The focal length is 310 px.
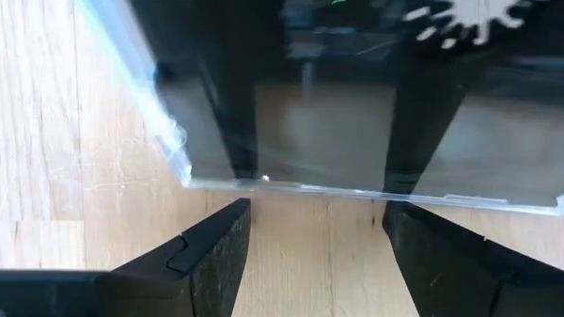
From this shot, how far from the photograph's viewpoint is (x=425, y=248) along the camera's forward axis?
0.255 feet

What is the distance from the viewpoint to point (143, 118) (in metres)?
0.11

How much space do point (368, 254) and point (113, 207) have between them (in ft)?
0.31

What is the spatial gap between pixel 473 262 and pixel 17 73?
15.1 cm

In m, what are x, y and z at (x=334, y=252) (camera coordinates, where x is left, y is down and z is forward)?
(-0.019, 0.034, 0.109)

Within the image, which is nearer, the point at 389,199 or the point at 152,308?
the point at 152,308

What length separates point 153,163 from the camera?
109 mm

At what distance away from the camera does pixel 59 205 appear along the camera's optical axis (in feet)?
0.36

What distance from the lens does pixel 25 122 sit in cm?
11.0

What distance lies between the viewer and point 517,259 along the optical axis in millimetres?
61

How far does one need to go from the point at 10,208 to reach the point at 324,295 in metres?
0.12

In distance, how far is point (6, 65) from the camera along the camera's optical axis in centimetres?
10.8

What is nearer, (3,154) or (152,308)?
(152,308)

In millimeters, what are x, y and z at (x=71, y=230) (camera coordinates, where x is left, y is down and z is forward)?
(78, 27, 112)

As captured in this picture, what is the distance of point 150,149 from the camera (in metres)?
0.11

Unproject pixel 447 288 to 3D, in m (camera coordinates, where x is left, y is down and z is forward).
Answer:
(-0.038, 0.030, 0.069)

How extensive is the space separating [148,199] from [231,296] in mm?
49

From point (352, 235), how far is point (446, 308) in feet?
0.14

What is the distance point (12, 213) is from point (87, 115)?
47 mm

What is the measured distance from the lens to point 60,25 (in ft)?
0.35
